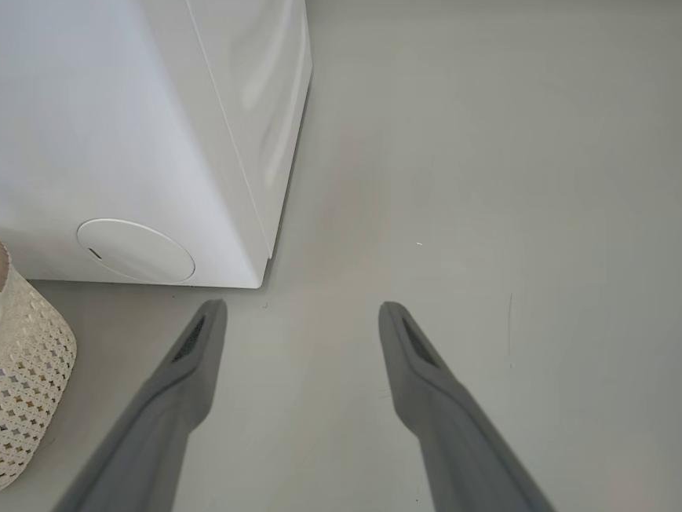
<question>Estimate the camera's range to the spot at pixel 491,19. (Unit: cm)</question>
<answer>I'd estimate 64.5 cm.</answer>
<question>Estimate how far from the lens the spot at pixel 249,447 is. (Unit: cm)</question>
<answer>Approximately 31.2 cm.</answer>
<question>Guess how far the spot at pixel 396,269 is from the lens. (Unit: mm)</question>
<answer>The camera is 398 mm from the spot at pixel 396,269.</answer>
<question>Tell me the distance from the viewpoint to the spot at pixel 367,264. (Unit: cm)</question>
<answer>Estimated at 40.3 cm.</answer>
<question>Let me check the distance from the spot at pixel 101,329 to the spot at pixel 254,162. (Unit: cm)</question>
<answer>Roughly 24.1 cm.</answer>
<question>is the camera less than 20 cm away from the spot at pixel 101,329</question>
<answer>No</answer>
